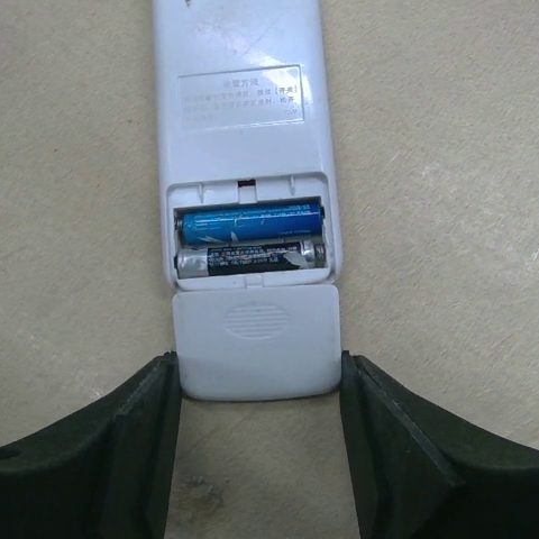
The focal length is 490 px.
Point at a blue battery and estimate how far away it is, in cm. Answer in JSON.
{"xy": [249, 224], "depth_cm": 14.8}
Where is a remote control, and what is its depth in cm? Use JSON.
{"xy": [238, 67], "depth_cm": 15.0}
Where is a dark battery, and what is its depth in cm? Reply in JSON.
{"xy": [249, 259], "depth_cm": 14.6}
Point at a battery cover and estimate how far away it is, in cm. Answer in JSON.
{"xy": [257, 337], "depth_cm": 14.2}
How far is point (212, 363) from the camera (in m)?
0.144
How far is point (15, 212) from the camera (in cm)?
16.7
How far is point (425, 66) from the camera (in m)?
0.166
